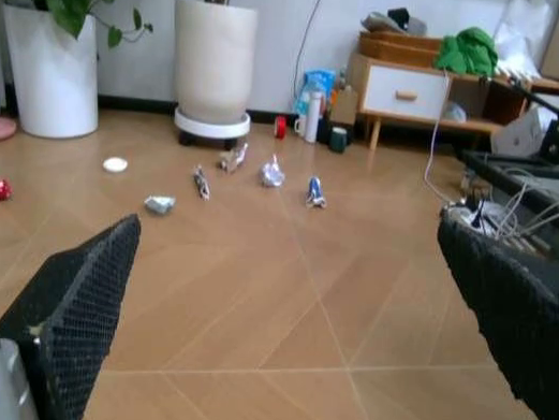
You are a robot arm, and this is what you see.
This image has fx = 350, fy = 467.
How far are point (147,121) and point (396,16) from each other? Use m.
around 1.490 meters
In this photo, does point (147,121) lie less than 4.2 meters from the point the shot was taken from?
yes
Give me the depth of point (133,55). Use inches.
around 78.1 inches
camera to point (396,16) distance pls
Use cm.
around 200.8 centimeters
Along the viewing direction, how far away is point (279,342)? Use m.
around 0.805 meters
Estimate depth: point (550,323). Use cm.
around 8.2 centimeters
